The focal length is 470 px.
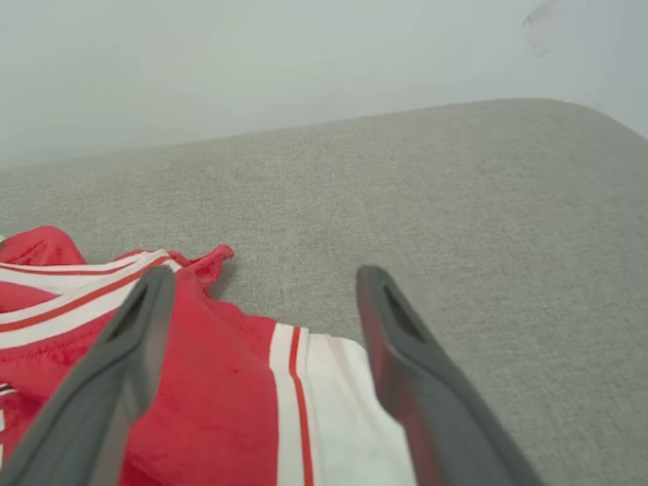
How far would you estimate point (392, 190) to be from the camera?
1.132ft

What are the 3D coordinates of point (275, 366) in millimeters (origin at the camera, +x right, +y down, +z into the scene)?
(-23, 59, 219)

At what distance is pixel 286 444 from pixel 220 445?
0.082 ft

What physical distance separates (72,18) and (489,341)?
548 mm

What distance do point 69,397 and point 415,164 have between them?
337mm

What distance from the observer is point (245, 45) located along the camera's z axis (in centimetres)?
55.8

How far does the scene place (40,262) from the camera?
0.230 metres

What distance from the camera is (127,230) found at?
0.316m

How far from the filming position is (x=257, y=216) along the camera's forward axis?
322mm

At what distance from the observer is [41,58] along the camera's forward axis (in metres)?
0.517

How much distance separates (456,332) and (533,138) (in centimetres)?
23.1

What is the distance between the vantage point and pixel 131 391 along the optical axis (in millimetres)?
76

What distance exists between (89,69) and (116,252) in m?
0.358

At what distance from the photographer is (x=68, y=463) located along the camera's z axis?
0.191 ft

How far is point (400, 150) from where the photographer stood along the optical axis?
393mm

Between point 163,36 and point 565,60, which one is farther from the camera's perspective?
point 565,60

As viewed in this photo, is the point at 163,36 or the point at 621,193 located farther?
the point at 163,36

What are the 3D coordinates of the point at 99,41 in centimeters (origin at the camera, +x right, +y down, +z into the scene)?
(-26.8, -24.3, 52.1)

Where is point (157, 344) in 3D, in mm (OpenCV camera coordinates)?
(-33, 20, 87)

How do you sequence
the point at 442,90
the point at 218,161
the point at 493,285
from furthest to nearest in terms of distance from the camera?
the point at 442,90
the point at 218,161
the point at 493,285

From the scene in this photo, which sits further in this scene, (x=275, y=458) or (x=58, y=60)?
(x=58, y=60)

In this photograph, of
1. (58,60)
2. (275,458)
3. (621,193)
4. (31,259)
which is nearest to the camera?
(275,458)

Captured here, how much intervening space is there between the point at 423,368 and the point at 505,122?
1.315 feet
